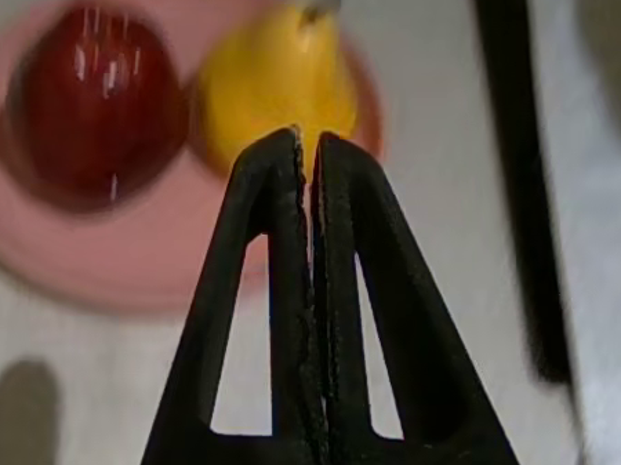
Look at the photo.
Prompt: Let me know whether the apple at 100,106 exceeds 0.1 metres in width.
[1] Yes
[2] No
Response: 2

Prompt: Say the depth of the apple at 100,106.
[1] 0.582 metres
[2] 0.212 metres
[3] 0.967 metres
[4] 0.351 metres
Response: 4

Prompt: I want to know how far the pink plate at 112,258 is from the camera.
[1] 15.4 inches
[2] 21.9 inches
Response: 1

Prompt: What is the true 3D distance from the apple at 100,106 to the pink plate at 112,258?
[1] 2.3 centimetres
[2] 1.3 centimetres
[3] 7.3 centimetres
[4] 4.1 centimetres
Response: 3

